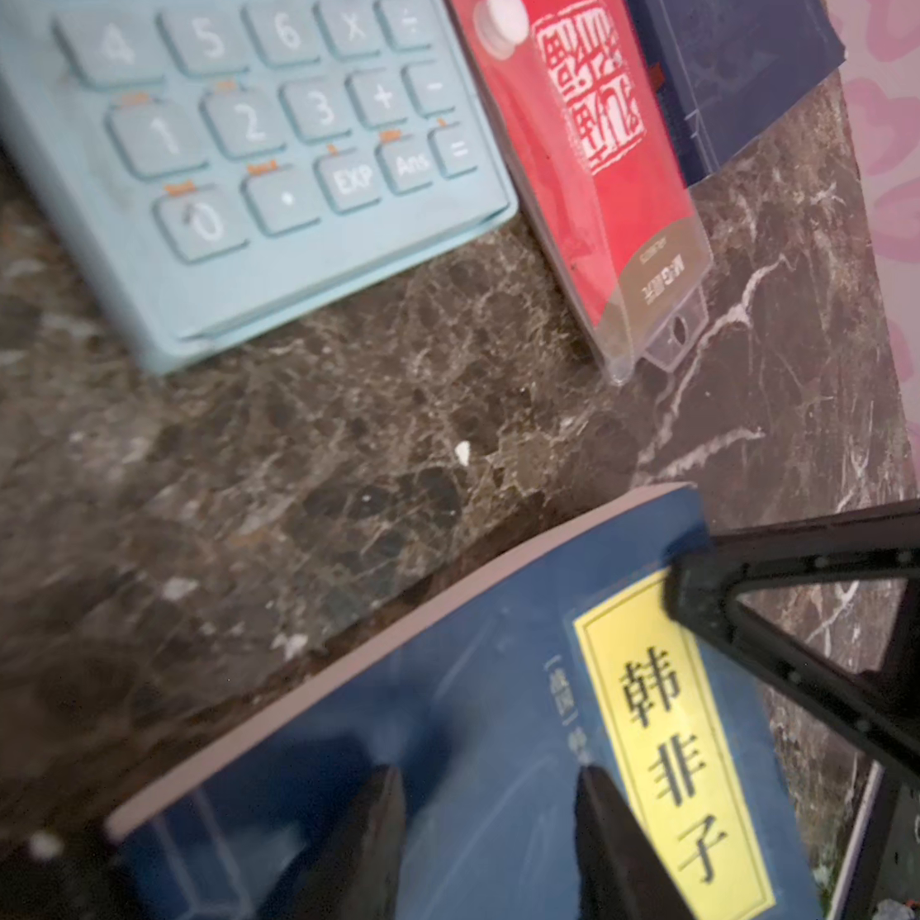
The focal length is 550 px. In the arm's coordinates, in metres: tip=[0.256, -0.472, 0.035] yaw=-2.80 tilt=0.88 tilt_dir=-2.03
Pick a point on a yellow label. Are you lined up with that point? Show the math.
Yellow label: pixel (640, 652)
Going straight down, the gripper lands at: (432, 776)
Gap right in the image: about 0.053 m
Gap up in the image: about 0.016 m
Image right, in the arm's axes = (cos(yaw), sin(yaw)) = (cos(-2.80), sin(-2.80)) = (-0.942, -0.335)
Image up, in the arm's axes = (-sin(yaw), cos(yaw)) = (0.335, -0.942)
Move = gap right * image right + gap up * image up = 0.053 * (-0.942, -0.335) + 0.016 * (0.335, -0.942) = (-0.045, -0.033) m
Goal = tip + move = (0.256, -0.472) + (-0.045, -0.033) = (0.211, -0.505) m
Distance to move = sqrt((-0.045)^2 + (-0.033)^2) = 0.056 m
Lined up (within 0.02 m)? 0.056 >= 0.02, so no
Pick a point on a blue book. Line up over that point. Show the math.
Blue book: pixel (541, 672)
Going straight down, the gripper lands at: (432, 776)
Gap right in the image: about 0.025 m
Gap up in the image: about 0.014 m
Image right, in the arm's axes = (cos(yaw), sin(yaw)) = (cos(-2.80), sin(-2.80)) = (-0.942, -0.335)
Image up, in the arm's axes = (-sin(yaw), cos(yaw)) = (0.335, -0.942)
Move = gap right * image right + gap up * image up = 0.025 * (-0.942, -0.335) + 0.014 * (0.335, -0.942) = (-0.019, -0.022) m
Goal = tip + move = (0.256, -0.472) + (-0.019, -0.022) = (0.237, -0.494) m
Distance to move = sqrt((-0.019)^2 + (-0.022)^2) = 0.029 m
Lined up before moving (within 0.02 m)? 0.029 >= 0.02, so no
